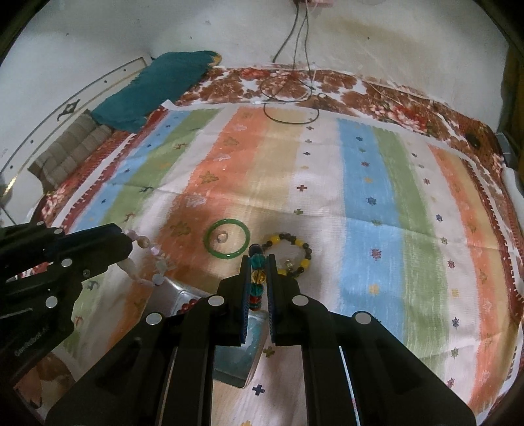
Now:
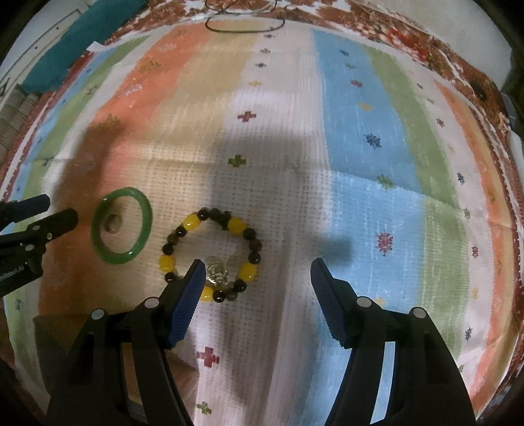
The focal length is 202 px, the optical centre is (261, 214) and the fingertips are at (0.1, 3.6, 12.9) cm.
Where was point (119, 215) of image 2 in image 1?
[226, 233]
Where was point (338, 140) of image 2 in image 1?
[350, 201]
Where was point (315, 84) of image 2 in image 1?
[339, 167]
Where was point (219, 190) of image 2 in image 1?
[289, 226]
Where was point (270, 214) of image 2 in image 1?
[315, 238]
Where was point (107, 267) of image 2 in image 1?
[219, 260]
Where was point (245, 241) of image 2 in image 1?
[303, 249]
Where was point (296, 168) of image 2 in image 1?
[328, 216]
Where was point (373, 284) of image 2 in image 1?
[370, 276]
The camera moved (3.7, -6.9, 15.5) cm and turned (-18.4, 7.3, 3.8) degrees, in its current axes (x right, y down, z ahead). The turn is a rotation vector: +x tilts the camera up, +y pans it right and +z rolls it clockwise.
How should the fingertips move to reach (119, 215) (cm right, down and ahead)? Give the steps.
Same point in image 1: (226, 233)
Lens distortion: too large to triangulate
Depth by eye ≈ 15.9 cm
Right of the camera ≈ -13.7 cm
Down from the camera ≈ 0.1 cm
Offset = (right, down, depth) − fingertips = (-13.7, 0.1, 15.9) − (0.1, 3.6, 12.9) = (-13.8, -3.5, 3.0) cm
Between the fingers? no
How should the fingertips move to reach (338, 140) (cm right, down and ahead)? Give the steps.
Same point in image 1: (350, 201)
Lens distortion: too large to triangulate
Depth by eye ≈ 18.8 cm
Right of the camera ≈ 8.0 cm
Down from the camera ≈ -7.7 cm
Offset = (right, down, depth) − fingertips = (8.0, -7.7, 18.8) − (0.1, 3.6, 12.9) = (7.9, -11.3, 5.9) cm
Between the fingers? no
